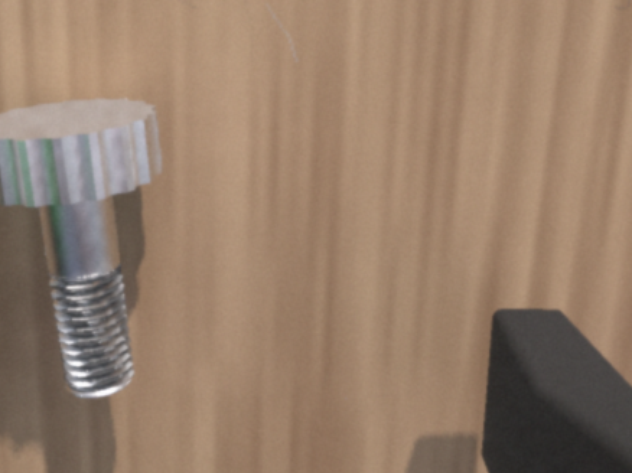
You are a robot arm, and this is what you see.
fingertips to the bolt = 3 centimeters
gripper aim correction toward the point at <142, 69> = 1 centimeter to the left / 4 centimeters up
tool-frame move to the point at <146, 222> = 1 centimeter to the left / 2 centimeters up / 2 centimeters forward
